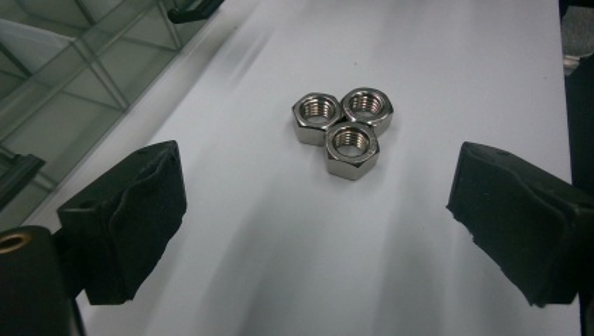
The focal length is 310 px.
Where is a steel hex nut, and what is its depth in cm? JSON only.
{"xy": [367, 108], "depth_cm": 13.9}
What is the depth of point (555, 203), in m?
0.062
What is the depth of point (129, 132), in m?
0.147
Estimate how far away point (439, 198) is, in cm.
12.0
